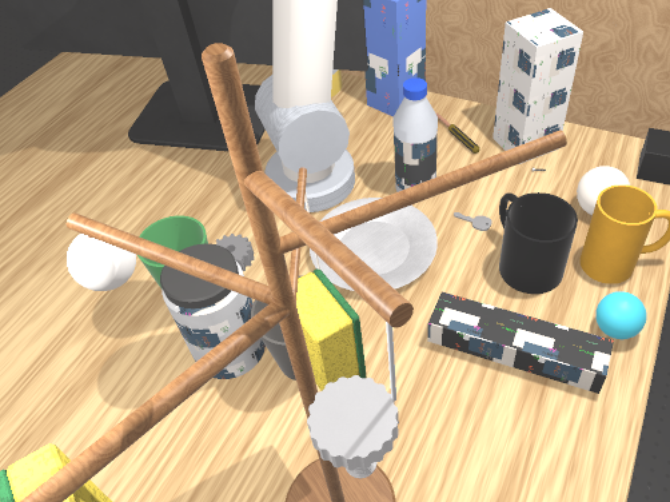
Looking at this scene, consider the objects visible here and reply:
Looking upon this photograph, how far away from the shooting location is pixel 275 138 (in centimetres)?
81.9

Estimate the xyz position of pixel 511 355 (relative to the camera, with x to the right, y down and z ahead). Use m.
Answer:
(0.197, 0.116, 0.691)

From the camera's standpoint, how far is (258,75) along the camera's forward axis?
3.777ft

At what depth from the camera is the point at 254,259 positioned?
2.815 ft

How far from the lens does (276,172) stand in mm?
917

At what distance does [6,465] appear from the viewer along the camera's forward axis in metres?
0.699

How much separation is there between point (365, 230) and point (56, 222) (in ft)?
1.462

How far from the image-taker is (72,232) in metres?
0.927

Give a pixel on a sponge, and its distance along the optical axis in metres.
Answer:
[330, 330], 0.477 metres

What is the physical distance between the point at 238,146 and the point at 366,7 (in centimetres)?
72.3

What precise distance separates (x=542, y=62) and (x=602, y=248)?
257mm

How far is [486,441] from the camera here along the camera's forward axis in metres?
0.654

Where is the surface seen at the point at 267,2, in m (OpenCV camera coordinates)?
(-0.091, -0.344, 0.893)

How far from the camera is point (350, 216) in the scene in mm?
331

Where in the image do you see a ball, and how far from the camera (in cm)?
(621, 315), 68.0 cm

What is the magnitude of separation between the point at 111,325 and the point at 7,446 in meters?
0.172

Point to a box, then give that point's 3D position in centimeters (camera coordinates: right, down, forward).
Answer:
(521, 342), at (20.5, 10.1, 68.4)
